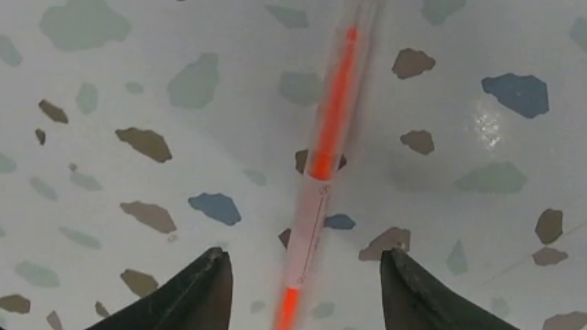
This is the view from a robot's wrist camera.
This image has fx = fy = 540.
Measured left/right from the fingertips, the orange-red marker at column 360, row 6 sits 1.5 centimeters to the right.
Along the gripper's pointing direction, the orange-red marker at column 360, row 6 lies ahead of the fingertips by 4.5 centimeters.
